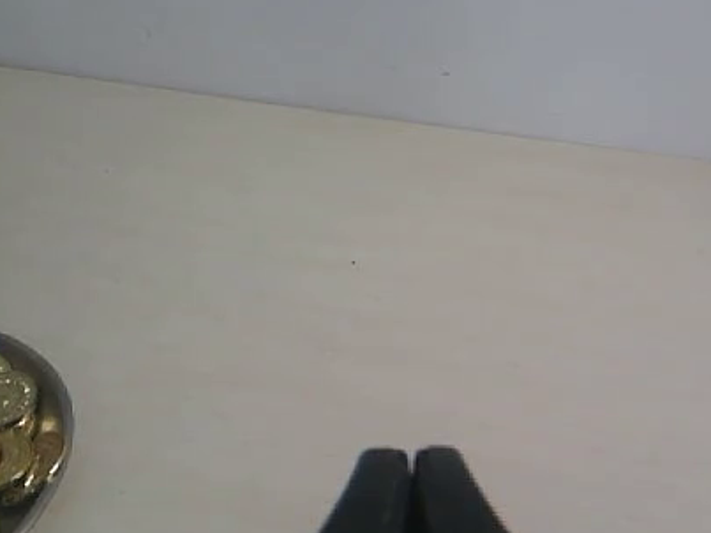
**does the point at (671, 62) exceed 39 in in distance from the camera
(yes/no)**
No.

**Distance from camera: which is greater, the point at (519, 300) or the point at (613, 161)?**
The point at (613, 161), it's more distant.

**How far back from the lens is the point at (588, 323)?**
It's roughly 18.4 in from the lens.

**How far off is the point at (514, 242) from whoever took this picture?**
Roughly 21.2 in from the viewpoint.

**Depth reading at the point at (489, 200)?**
Its depth is about 22.9 in.

